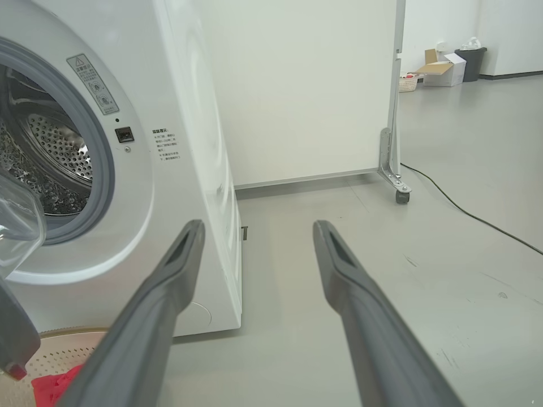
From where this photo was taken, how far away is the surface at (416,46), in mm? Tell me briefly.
Around 2800 millimeters.
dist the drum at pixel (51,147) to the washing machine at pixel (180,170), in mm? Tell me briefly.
Around 234 millimeters, point to point.
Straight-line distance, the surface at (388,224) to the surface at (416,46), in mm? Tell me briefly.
Around 2690 millimeters.
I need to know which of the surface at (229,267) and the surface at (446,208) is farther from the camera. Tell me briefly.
Looks like the surface at (446,208).
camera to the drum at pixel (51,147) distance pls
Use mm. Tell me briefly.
The camera is 419 millimeters from the drum at pixel (51,147).
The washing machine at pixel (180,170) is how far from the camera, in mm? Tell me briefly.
About 378 millimeters from the camera.
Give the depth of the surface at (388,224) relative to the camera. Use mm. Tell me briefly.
The surface at (388,224) sits about 836 millimeters away.
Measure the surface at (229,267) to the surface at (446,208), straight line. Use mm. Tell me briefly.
711 millimeters
